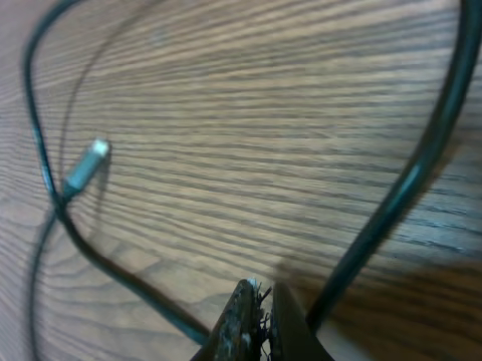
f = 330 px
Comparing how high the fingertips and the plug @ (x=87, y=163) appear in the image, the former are lower.
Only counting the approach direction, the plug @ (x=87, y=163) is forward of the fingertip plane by 10.5 centimetres.
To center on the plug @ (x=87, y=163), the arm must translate left.
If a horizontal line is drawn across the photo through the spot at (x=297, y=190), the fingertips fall below it.
